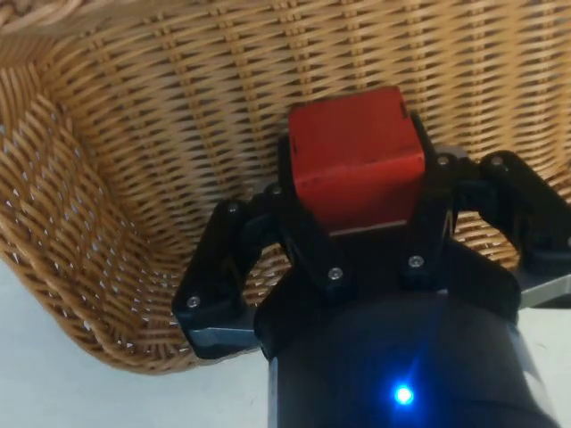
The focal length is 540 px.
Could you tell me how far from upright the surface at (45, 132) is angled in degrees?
17 degrees

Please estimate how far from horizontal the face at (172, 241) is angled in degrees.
4 degrees

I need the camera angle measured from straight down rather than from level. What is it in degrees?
42 degrees

